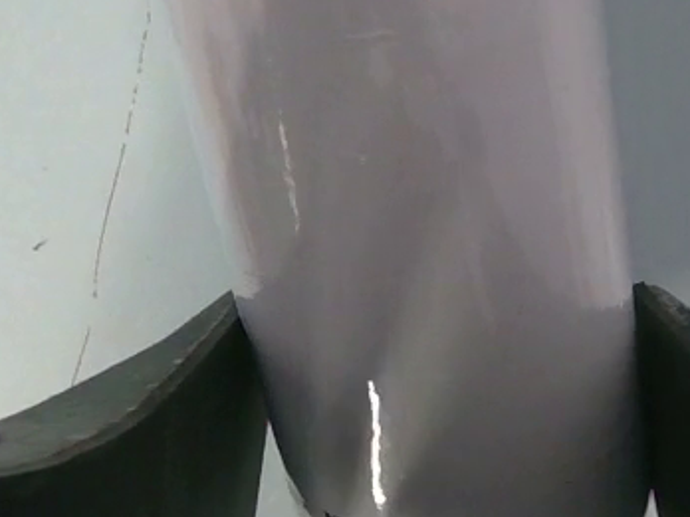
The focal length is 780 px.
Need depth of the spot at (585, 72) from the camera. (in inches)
Somewhere near 4.0in.
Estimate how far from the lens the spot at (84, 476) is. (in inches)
The depth is 2.9in.
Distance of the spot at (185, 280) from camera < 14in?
Yes.
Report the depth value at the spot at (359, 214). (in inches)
Somewhere near 3.8in.
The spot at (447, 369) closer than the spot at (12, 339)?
Yes.
